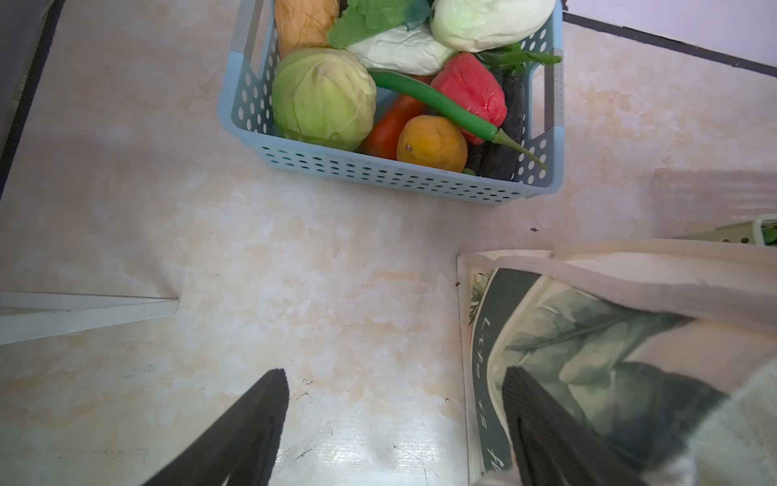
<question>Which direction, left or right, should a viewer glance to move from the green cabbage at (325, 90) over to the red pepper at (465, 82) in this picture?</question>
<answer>right</answer>
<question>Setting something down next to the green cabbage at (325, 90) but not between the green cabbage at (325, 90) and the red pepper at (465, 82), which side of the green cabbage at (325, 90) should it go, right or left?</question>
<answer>left</answer>
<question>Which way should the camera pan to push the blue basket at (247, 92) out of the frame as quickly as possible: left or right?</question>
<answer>right</answer>
